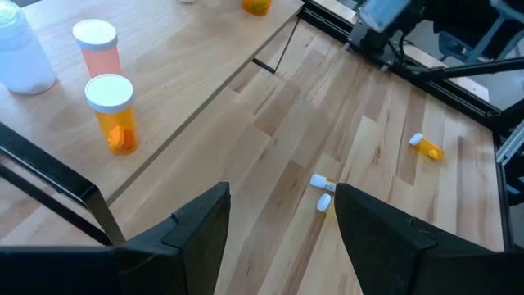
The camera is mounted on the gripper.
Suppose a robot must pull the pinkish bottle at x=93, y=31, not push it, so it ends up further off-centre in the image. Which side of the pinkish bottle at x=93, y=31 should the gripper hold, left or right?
left
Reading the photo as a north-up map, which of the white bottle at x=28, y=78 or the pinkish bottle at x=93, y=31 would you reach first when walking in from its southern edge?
the white bottle
